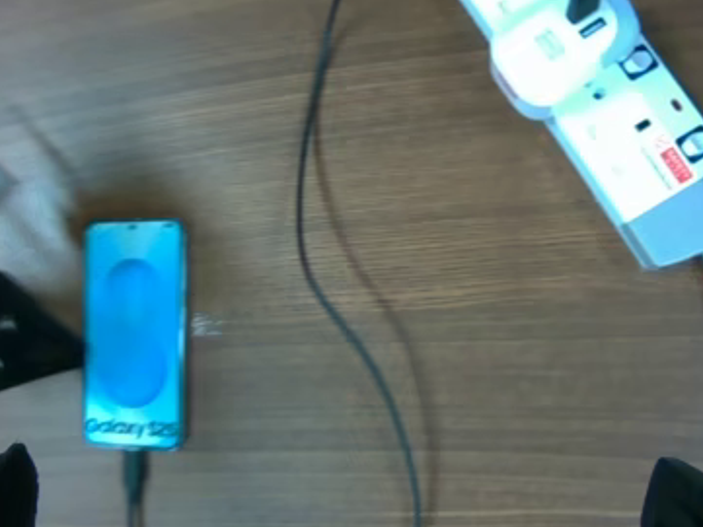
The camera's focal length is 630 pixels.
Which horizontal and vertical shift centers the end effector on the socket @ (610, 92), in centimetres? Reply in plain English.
14.3 cm to the right and 1.1 cm up to line up with the socket @ (610, 92).
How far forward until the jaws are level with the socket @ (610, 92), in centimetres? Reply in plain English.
Something like 27.2 cm.
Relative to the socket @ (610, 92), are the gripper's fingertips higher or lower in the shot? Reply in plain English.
The gripper's fingertips are lower in the shot.
